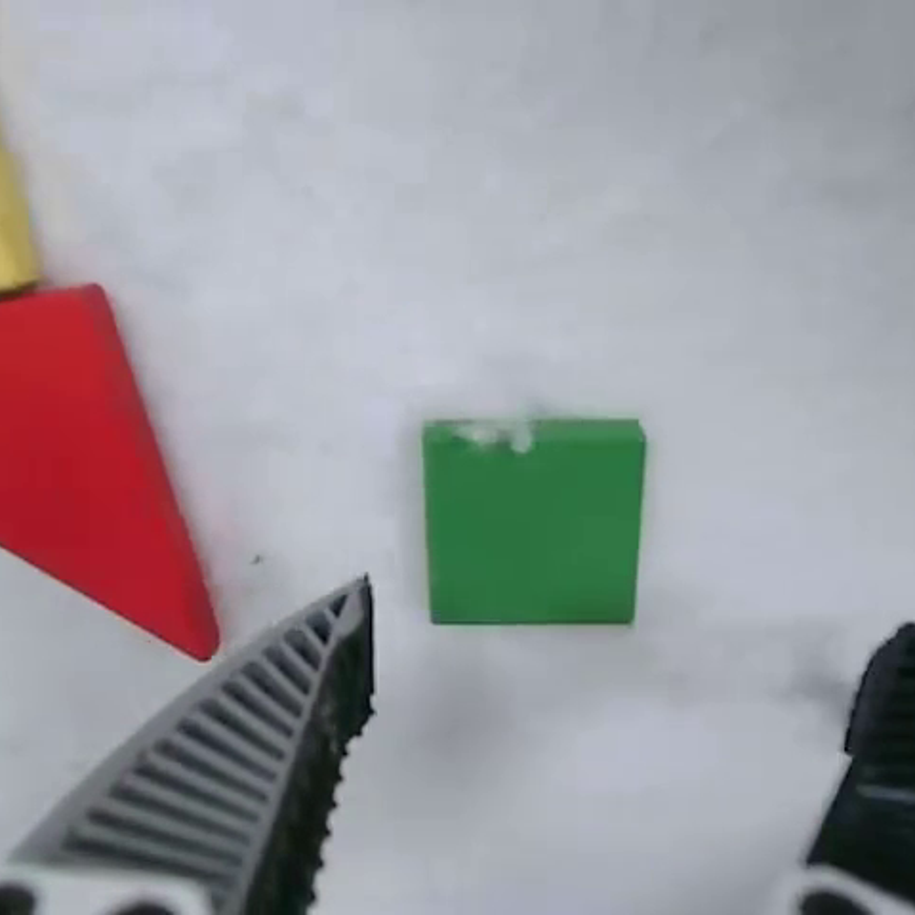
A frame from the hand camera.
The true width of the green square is 35 millimeters.
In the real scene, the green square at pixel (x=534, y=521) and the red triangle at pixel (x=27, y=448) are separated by 84 millimeters, point to point.
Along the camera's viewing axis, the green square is 139 millimeters out.
